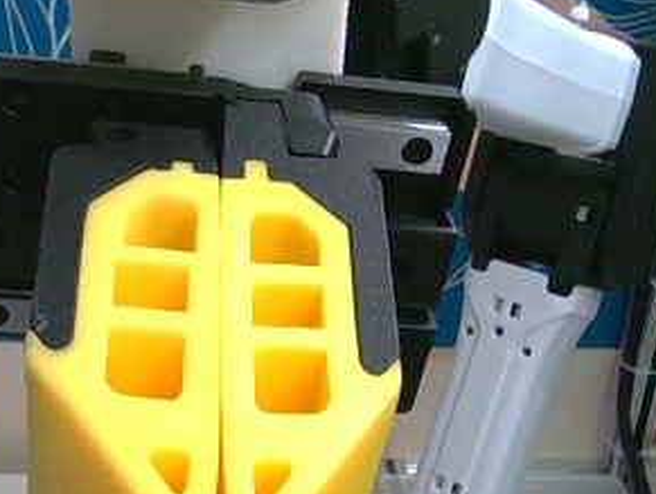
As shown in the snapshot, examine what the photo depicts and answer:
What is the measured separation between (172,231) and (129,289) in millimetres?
14

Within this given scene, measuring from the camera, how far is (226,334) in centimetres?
11.9

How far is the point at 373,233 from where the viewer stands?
13.7cm

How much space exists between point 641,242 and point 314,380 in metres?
0.392

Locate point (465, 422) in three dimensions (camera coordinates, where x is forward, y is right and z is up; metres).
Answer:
(0.495, 0.074, -0.096)

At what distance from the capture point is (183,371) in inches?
4.47

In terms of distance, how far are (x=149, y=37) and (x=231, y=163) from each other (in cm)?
4.0

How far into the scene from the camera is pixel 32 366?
0.110 m

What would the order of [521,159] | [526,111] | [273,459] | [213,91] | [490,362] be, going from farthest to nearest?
[490,362], [521,159], [526,111], [213,91], [273,459]

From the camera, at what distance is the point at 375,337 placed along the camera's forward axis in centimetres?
12.4

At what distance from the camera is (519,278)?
47.7cm

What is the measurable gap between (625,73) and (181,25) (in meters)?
0.316

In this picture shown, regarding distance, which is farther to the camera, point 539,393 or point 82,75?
point 539,393

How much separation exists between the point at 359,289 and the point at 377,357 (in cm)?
1.1

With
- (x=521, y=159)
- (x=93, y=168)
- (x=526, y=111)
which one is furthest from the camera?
(x=521, y=159)

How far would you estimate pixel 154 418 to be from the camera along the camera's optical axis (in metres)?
0.108

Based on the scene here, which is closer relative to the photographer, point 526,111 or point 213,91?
point 213,91

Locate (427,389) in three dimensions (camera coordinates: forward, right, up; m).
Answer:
(0.842, 0.091, -0.133)

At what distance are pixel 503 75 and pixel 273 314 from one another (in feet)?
0.864

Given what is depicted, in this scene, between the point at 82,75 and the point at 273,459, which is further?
the point at 82,75

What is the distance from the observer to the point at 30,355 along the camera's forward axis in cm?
11.0

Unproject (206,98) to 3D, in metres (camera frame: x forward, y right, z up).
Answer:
(0.153, -0.021, 0.026)

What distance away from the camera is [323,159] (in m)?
0.145
